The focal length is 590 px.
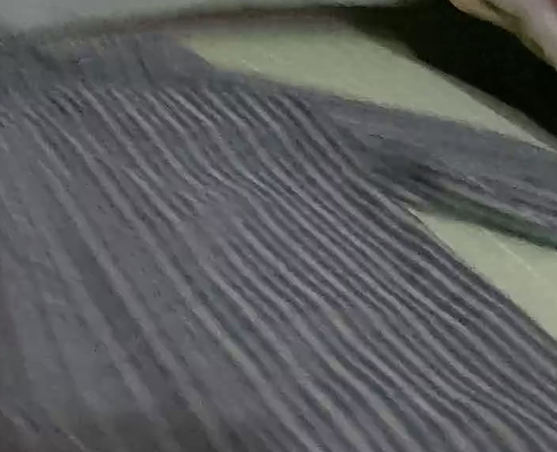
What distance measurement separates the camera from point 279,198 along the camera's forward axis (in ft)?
0.96

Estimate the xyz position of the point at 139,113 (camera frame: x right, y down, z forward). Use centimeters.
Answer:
(-8.4, -7.1, 35.2)

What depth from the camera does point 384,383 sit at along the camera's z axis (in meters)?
0.21

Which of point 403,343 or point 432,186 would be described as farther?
point 432,186

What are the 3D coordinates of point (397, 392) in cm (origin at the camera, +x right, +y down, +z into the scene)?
(4.5, 5.9, 20.5)

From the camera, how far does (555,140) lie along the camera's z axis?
474 mm

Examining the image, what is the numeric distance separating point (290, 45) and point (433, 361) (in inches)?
15.95

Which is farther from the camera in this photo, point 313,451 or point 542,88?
point 542,88

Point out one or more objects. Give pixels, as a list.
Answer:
- blue-and-white checked cotton shirt [160,270]

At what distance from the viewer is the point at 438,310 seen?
0.24 m

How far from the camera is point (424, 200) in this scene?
32.1 centimetres

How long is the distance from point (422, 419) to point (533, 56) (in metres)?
0.42

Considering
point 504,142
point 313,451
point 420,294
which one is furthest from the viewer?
point 504,142

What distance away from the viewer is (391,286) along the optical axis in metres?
0.25

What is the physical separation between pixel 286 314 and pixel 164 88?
208mm

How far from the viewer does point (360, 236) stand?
27.7 cm

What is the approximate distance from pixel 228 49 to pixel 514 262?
0.32m

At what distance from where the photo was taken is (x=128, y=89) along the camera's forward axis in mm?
375
